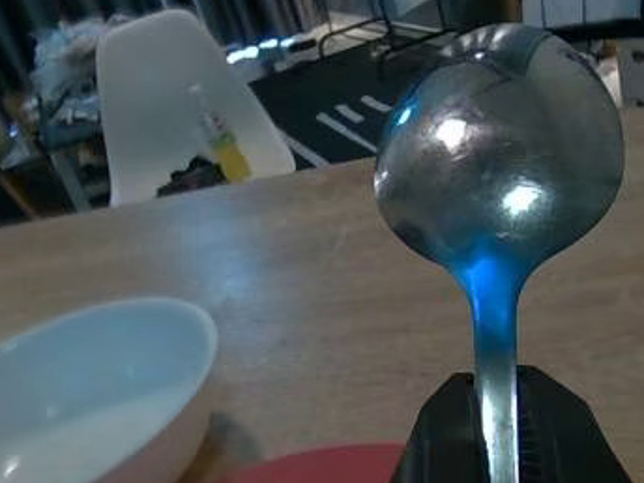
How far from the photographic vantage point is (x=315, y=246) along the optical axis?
531 mm

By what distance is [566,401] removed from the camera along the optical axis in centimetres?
9.4

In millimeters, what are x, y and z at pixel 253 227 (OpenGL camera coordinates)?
(-51, 9, -595)

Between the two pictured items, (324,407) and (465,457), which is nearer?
(465,457)

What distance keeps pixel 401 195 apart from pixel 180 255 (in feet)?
1.57

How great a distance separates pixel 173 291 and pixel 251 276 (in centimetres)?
5.7

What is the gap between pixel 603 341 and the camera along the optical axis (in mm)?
337

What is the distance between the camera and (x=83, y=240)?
2.257 feet

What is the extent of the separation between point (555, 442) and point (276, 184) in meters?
0.60

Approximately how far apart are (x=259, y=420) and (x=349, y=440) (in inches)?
2.11

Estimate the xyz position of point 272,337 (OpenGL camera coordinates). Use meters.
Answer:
(-0.027, -0.055, -0.431)

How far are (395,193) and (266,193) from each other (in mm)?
535

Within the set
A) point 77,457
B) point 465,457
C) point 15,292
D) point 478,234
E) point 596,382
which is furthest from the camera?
point 15,292

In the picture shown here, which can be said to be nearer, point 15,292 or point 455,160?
point 455,160

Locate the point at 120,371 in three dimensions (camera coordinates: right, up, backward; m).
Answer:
(-0.105, -0.069, -0.411)

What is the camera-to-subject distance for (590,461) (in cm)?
7.7

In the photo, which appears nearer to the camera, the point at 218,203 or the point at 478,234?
the point at 478,234

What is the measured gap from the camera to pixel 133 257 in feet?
2.02

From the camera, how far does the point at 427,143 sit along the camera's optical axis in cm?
12.3

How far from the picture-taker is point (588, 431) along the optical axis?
8.4 cm

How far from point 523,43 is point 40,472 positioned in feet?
1.04

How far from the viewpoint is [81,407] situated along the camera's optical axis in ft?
1.31

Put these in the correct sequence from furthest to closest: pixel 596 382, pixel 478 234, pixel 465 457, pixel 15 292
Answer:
pixel 15 292 → pixel 596 382 → pixel 478 234 → pixel 465 457
